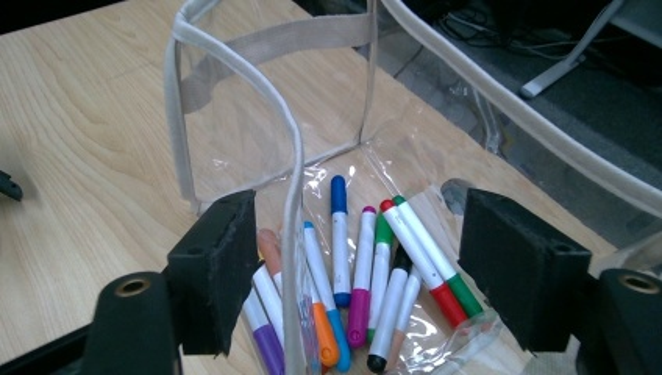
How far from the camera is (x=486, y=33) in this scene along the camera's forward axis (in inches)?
69.51

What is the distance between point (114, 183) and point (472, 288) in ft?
1.219

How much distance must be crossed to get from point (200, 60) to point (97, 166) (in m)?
0.237

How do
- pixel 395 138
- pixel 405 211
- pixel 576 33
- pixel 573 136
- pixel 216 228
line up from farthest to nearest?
pixel 576 33 > pixel 573 136 > pixel 395 138 > pixel 405 211 > pixel 216 228

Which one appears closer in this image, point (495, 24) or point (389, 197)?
point (389, 197)

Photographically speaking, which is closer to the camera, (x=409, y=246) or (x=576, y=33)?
(x=409, y=246)

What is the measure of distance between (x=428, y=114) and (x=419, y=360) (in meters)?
0.297

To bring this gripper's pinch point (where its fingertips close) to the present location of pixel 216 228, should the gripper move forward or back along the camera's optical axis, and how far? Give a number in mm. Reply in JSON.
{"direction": "back", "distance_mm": 38}

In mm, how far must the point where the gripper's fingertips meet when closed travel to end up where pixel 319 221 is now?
237

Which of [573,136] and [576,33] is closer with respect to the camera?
[573,136]

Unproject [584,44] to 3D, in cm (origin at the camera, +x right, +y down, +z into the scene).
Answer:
(117.0, -65.9, 155.0)

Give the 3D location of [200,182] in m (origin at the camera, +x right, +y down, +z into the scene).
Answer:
(-0.137, -0.006, 0.357)

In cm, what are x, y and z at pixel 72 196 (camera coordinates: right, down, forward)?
(-25.6, 0.8, 33.4)

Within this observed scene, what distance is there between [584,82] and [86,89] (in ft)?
6.517

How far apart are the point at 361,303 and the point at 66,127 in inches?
14.75

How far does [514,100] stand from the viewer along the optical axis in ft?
0.516

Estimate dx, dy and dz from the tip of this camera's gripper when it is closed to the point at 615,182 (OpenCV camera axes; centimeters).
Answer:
(10.8, -0.9, 2.5)

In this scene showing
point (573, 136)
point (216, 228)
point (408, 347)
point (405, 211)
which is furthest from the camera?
point (573, 136)

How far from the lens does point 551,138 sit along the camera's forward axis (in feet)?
0.487

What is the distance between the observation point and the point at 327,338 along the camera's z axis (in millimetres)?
264

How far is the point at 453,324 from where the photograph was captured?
0.297 meters

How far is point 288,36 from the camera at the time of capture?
0.271m

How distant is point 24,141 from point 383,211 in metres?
0.389

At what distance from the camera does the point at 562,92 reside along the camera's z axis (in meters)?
1.563

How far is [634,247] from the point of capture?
15.6 cm

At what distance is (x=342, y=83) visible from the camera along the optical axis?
0.465 m

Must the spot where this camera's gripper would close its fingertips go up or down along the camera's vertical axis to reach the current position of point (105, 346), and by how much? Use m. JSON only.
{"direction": "down", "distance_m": 0.017}
